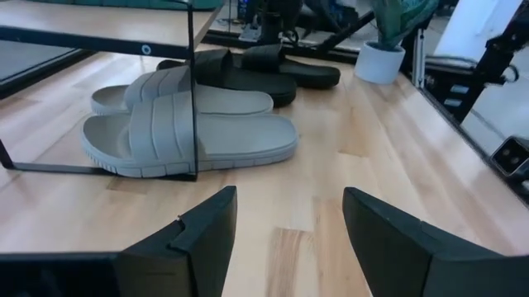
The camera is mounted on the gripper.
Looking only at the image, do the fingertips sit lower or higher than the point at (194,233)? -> The fingertips are higher in the image.
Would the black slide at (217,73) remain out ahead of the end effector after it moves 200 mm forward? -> yes
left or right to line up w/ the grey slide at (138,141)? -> Left, as far as I can tell.
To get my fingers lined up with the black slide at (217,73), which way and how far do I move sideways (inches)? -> It comes to 3.7 in left.
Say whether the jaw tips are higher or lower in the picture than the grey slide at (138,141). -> The jaw tips are lower in the picture.
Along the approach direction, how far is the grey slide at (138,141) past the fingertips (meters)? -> I'd say 0.177 m.
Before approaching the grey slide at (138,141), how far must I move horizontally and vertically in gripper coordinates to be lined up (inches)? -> It's 5.9 in left and 1.3 in down.
